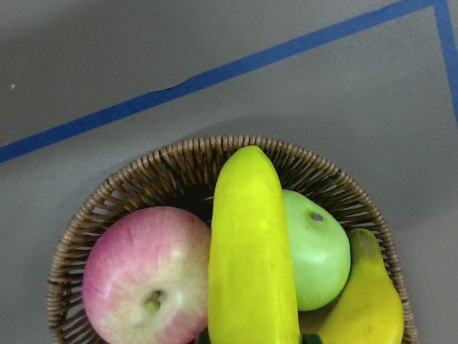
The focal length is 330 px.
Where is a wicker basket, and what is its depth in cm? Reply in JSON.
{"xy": [108, 194], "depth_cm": 19.8}
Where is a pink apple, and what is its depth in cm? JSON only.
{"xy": [144, 272], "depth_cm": 16.6}
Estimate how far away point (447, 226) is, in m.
0.261
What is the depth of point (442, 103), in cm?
24.0
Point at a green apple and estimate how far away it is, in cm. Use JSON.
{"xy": [315, 244], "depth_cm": 18.2}
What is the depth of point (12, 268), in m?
0.246
